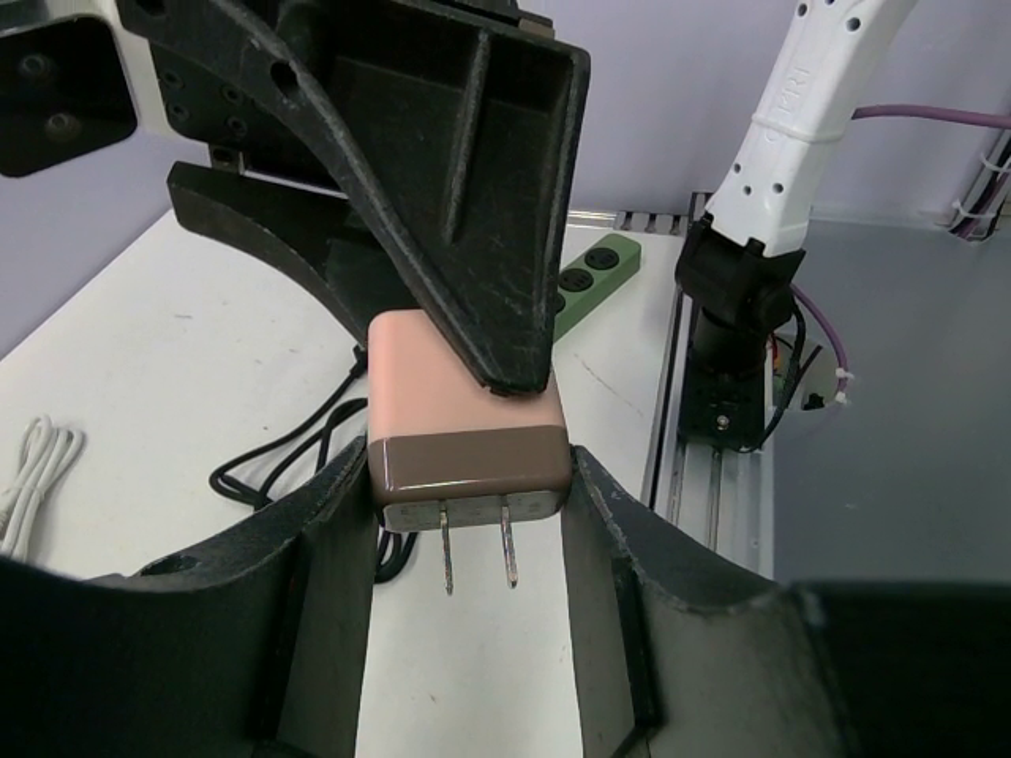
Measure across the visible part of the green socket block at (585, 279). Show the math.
True size ≈ 5.3 cm
Endpoints: (571, 262), (604, 301)
Apparent size = sqrt((604 - 571)^2 + (301 - 262)^2) = 51 px
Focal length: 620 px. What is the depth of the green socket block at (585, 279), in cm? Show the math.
Depth = focal length * true size / apparent size = 620 * 5.3 / 51 = 64.4 cm
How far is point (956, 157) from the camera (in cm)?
66.2
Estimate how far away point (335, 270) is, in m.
0.17
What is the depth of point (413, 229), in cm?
12.6
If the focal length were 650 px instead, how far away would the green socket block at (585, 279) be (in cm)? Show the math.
Depth = focal length * true size / apparent size = 650 * 5.3 / 51 = 67.5 cm
